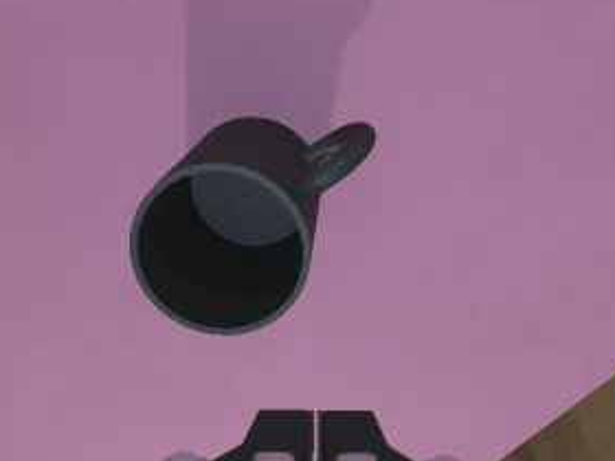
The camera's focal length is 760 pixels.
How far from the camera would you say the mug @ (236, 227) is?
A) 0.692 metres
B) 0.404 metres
B) 0.404 metres
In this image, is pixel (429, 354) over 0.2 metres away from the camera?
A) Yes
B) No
A) Yes
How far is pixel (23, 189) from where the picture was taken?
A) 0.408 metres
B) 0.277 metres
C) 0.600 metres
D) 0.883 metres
A) 0.408 metres
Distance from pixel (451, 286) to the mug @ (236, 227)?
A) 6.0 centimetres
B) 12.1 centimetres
B) 12.1 centimetres
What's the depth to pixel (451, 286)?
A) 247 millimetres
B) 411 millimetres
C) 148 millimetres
B) 411 millimetres
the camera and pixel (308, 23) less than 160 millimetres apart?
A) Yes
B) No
B) No
